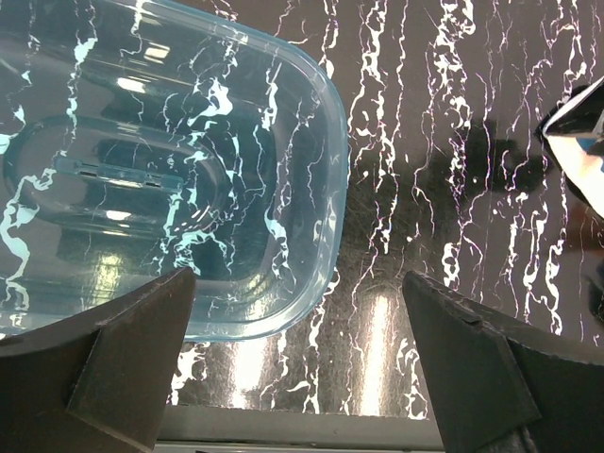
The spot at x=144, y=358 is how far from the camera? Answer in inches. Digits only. 4.0
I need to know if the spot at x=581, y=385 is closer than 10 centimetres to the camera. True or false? True
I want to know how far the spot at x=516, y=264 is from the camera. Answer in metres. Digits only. 0.473
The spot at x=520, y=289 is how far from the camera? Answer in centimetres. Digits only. 47.1
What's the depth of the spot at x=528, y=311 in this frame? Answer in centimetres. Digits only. 47.2
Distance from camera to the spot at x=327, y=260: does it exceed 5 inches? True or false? True
